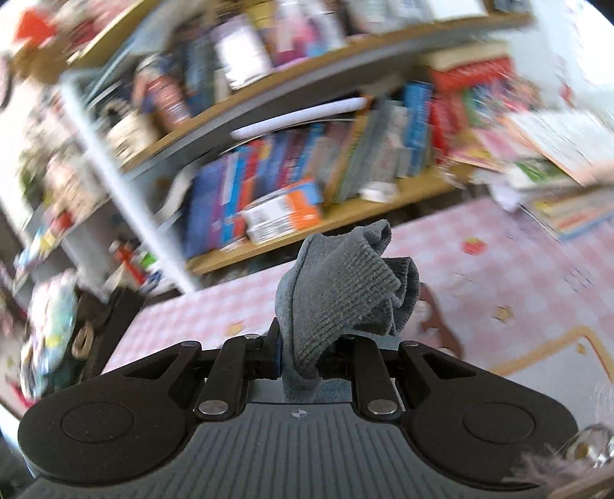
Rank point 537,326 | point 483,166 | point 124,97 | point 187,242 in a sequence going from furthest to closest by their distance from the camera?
point 187,242
point 124,97
point 483,166
point 537,326

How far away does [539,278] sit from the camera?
265 millimetres

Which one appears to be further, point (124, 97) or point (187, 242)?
point (187, 242)

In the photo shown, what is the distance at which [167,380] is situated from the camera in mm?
63

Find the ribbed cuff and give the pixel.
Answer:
[345, 291]

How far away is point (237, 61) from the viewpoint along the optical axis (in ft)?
1.391

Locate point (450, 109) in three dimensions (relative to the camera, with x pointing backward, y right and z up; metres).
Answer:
(-0.497, 0.333, 0.315)

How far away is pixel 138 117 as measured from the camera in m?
0.462

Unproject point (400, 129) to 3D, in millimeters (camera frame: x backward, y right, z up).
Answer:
(-496, 202, 246)

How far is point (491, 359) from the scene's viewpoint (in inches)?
9.11

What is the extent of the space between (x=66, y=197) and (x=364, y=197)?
700 millimetres

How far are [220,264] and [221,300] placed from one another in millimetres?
95

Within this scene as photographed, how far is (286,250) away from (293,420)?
1.983ft

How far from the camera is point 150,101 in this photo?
0.465m

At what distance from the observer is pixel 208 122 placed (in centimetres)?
52.1

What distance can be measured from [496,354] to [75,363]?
33.44 inches

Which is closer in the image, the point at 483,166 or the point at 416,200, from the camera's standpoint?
the point at 483,166

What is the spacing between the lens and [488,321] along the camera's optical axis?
0.880ft
